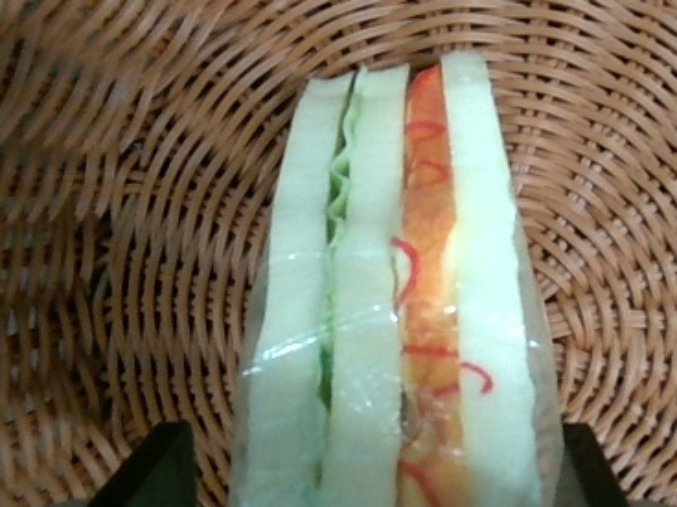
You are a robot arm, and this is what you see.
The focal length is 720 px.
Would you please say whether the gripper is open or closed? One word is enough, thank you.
Open
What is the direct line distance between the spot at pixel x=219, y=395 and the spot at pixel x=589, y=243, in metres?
0.112 m
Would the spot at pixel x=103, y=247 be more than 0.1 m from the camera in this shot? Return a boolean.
True
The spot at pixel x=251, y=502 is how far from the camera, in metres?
0.119 m
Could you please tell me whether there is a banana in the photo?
No, there is no banana in the photo.
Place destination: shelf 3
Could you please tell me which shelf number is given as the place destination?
The place destination is shelf 3.
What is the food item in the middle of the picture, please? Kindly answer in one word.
Sandwich
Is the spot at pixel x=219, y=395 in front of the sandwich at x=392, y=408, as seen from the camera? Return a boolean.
False
